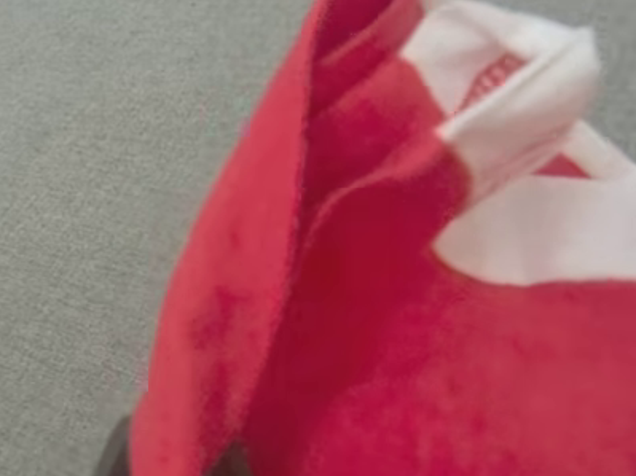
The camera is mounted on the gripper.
Which lies at the greater depth: pixel <467, 389> or pixel <192, 123>?
[A] pixel <192, 123>
[B] pixel <467, 389>
[A] pixel <192, 123>
Which lies at the greater depth: pixel <40, 204> or pixel <101, 325>?
[A] pixel <40, 204>
[B] pixel <101, 325>
[A] pixel <40, 204>
Which lies at the greater depth: pixel <635, 271> or pixel <16, 260>?
[A] pixel <635, 271>
[B] pixel <16, 260>
[B] pixel <16, 260>
